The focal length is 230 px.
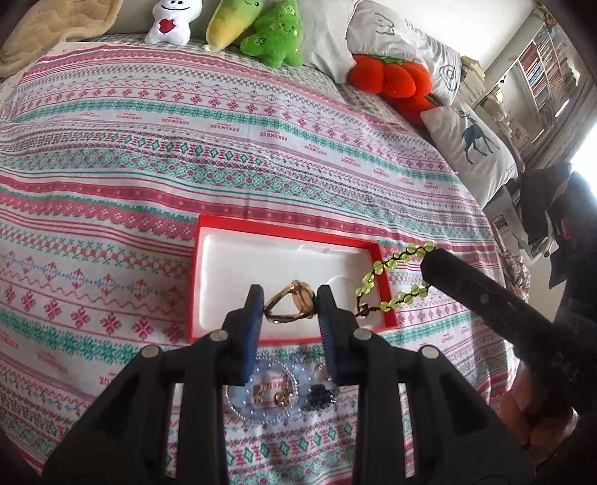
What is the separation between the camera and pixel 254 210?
24.2 cm

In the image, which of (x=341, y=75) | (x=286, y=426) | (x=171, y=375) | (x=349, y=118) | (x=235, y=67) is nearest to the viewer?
(x=171, y=375)

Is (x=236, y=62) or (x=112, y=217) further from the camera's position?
(x=236, y=62)

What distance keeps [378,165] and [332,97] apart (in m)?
0.17

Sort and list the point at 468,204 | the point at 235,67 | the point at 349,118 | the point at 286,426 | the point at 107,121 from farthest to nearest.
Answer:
the point at 468,204
the point at 349,118
the point at 235,67
the point at 107,121
the point at 286,426

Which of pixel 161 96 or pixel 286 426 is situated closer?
pixel 286 426

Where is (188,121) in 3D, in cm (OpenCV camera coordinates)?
(-13.6, -15.6, 26.4)

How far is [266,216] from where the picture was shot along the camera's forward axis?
245mm

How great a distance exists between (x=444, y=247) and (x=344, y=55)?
627mm

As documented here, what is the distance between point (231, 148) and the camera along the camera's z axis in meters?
0.26

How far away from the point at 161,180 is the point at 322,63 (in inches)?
25.00

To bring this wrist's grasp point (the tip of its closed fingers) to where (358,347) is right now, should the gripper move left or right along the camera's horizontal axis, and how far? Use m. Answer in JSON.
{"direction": "right", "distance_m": 0.025}

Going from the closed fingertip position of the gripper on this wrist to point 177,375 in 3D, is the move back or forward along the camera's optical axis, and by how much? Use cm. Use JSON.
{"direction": "back", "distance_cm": 6.9}

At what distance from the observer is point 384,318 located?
200 millimetres

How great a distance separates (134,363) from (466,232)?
593 mm

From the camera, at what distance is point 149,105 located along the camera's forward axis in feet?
0.79

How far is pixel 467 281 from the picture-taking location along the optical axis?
83mm

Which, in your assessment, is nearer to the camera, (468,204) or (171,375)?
(171,375)

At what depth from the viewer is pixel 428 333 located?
271 millimetres

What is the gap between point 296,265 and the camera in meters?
0.20

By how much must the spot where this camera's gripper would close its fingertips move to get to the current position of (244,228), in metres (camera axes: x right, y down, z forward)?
(-0.035, -0.040, 0.053)

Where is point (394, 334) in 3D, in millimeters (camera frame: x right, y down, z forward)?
(132, 124, 246)

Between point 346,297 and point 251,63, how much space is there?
1.638ft

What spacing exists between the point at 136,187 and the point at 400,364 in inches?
9.46

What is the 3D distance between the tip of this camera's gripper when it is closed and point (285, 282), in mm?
59

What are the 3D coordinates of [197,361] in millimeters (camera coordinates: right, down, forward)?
(-30, 41, 63)

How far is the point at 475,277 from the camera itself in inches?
3.20
